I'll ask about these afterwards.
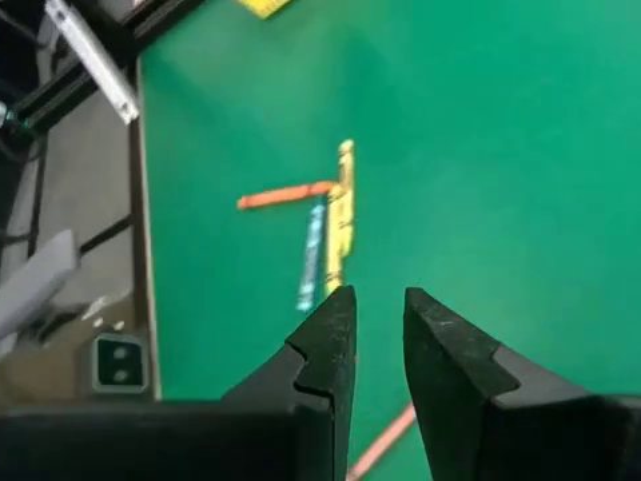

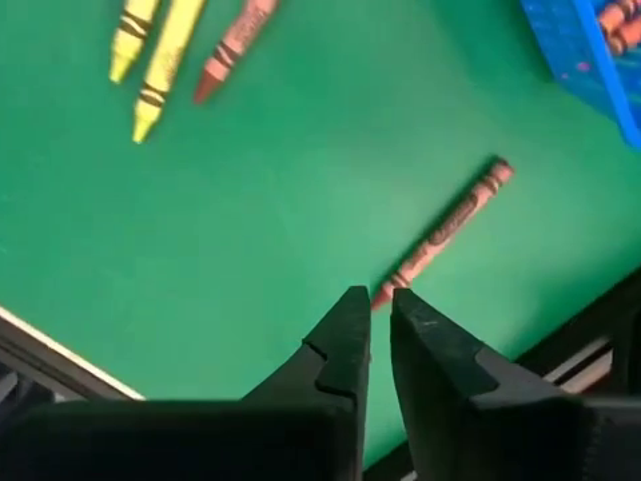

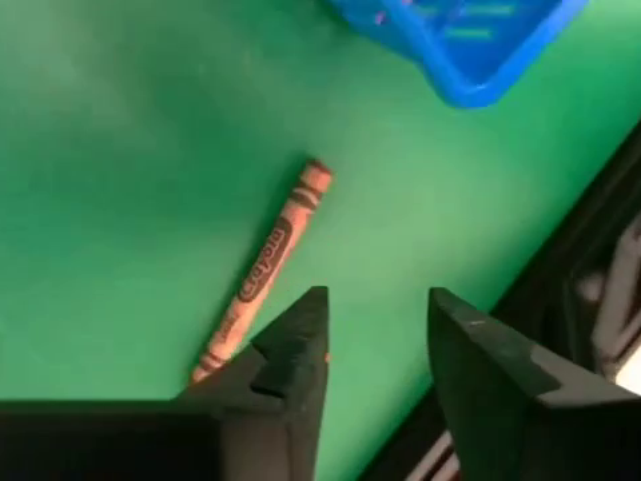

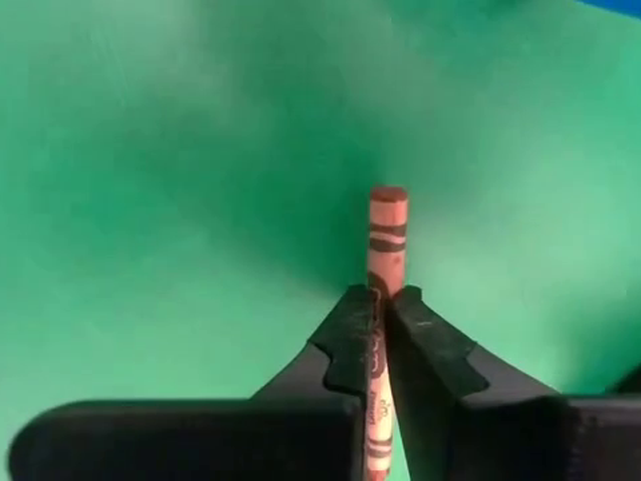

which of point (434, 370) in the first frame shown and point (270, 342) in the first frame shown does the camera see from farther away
point (270, 342) in the first frame shown
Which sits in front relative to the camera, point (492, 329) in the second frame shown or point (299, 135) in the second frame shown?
point (299, 135) in the second frame shown
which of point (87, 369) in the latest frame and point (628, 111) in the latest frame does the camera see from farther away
point (87, 369) in the latest frame
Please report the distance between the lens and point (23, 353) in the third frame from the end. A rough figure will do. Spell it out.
twenty-one centimetres
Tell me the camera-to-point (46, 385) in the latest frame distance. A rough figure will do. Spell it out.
twelve centimetres
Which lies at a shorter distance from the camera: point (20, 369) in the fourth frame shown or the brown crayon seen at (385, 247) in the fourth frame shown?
the brown crayon seen at (385, 247) in the fourth frame shown
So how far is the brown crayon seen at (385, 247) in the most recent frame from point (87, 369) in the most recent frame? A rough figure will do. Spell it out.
nine centimetres
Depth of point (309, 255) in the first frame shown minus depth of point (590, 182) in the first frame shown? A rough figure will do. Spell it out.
seven centimetres
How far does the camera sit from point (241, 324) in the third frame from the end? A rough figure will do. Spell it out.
twenty-one centimetres
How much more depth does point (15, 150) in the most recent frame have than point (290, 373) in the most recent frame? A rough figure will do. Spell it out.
three centimetres
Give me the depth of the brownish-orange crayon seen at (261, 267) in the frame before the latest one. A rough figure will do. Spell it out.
fourteen centimetres
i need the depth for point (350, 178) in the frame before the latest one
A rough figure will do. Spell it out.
fourteen centimetres
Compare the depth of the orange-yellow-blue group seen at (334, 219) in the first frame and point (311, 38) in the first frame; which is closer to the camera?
the orange-yellow-blue group seen at (334, 219) in the first frame
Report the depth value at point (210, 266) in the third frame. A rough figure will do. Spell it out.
fourteen centimetres
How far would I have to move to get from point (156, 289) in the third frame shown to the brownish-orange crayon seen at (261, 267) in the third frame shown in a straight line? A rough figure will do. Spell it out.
three centimetres
